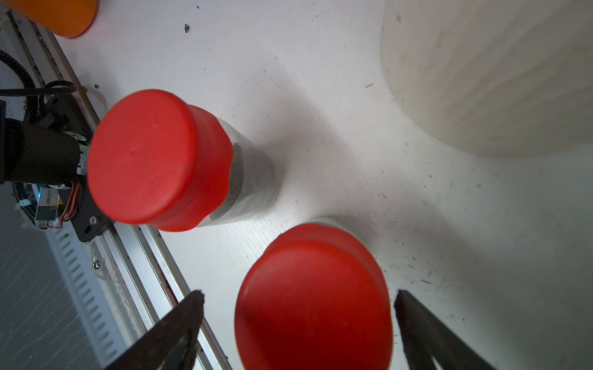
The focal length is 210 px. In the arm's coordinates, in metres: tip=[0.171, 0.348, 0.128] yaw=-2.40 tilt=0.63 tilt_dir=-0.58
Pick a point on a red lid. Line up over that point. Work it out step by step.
Red lid: pixel (313, 307)
Spot straight below the gripper: (299, 301)
Offset right in the picture: about 0.008 m
Offset up in the picture: about 0.002 m
Picture right, in the arm's axes = (cos(yaw), sin(yaw)) = (cos(-2.40), sin(-2.40)) = (-0.737, -0.675)
Picture up, in the arm's axes = (-sin(yaw), cos(yaw)) = (0.675, -0.737)
Move = offset right * picture right + offset up * picture up = 0.008 * (-0.737, -0.675) + 0.002 * (0.675, -0.737) = (-0.005, -0.007) m
New position = tip + move = (0.171, 0.348) + (-0.005, -0.007) = (0.166, 0.341) m
Distance to move = sqrt((-0.005)^2 + (-0.007)^2) = 0.009 m
Lined up to begin with (within 0.02 m)? 0.009 < 0.02, so yes
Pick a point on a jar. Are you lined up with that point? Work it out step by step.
Jar: pixel (180, 174)
Spot straight below the gripper: (299, 301)
Offset right in the picture: about -0.053 m
Offset up in the picture: about 0.053 m
Picture right, in the arm's axes = (cos(yaw), sin(yaw)) = (cos(-2.40), sin(-2.40)) = (-0.737, -0.675)
Picture up, in the arm's axes = (-sin(yaw), cos(yaw)) = (0.675, -0.737)
Move = offset right * picture right + offset up * picture up = -0.053 * (-0.737, -0.675) + 0.053 * (0.675, -0.737) = (0.075, -0.003) m
New position = tip + move = (0.171, 0.348) + (0.075, -0.003) = (0.246, 0.345) m
Distance to move = sqrt(0.075^2 + (-0.003)^2) = 0.075 m
Lined up (within 0.02 m)? 0.075 >= 0.02, so no
